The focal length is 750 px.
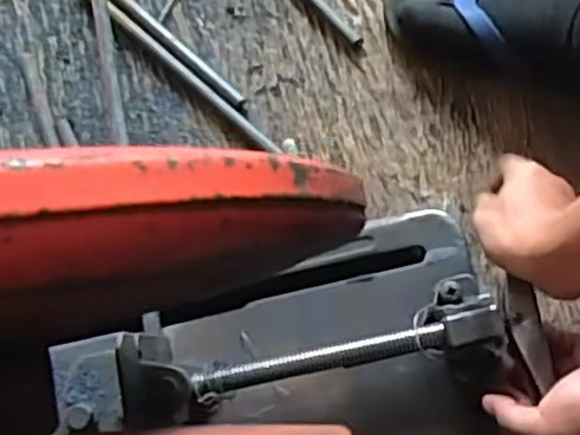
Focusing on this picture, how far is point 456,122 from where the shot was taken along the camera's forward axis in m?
0.625

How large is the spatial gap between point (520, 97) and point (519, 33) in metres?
0.063

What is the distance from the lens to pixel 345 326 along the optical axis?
0.532 metres

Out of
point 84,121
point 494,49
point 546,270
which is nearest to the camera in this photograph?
point 546,270

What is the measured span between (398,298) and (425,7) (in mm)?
244

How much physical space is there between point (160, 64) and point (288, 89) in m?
0.112

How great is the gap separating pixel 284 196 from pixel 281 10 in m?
0.463

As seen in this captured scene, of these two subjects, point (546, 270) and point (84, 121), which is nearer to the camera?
point (546, 270)

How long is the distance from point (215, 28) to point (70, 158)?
0.502 m

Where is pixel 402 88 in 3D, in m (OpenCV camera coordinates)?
(0.097, -0.111, 0.636)

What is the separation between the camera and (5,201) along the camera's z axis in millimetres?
172

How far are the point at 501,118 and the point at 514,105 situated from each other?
15 mm

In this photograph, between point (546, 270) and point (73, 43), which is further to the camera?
point (73, 43)

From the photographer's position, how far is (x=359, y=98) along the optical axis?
0.639 metres

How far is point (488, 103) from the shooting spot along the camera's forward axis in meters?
0.622

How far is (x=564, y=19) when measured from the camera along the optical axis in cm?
54.2

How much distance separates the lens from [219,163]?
20.8cm

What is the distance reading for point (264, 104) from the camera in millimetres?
645

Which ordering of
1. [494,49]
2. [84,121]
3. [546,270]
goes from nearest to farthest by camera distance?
[546,270] < [494,49] < [84,121]

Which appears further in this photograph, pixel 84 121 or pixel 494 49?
pixel 84 121

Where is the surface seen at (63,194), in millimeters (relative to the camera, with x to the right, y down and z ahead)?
(-52, -5, 179)

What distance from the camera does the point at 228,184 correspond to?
0.207 metres

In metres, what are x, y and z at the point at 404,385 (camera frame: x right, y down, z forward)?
(0.082, 0.120, 0.526)
